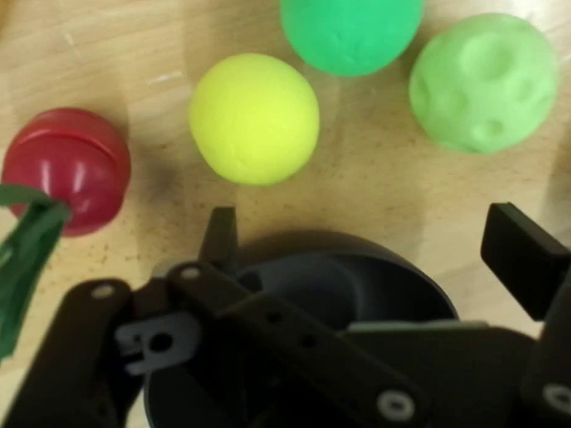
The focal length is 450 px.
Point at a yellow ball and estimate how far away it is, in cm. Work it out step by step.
Position in the image: (254, 105)
Edges: (254, 54), (254, 184)
Span in the image = 184 - 54 = 130 px
Physical span ~ 5.5 cm
Distance from the camera = focal length * physical span / span in the image = 450 * 5.5 / 130 = 19.0 cm
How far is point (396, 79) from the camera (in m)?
0.242
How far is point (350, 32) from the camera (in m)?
0.174
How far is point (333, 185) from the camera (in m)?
0.262
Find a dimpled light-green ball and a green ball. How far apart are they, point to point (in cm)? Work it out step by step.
Dimpled light-green ball: pixel (485, 75), depth ~ 18.9 cm
Green ball: pixel (349, 24), depth ~ 17.3 cm
Offset across the image ~ 6.1 cm
Depth offset = 18.9 - 17.3 = 1.6 cm
Straight-line distance = sqrt(offset across the image**2 + depth offset**2) = sqrt(6.1**2 + 1.6**2) = 6.3 cm
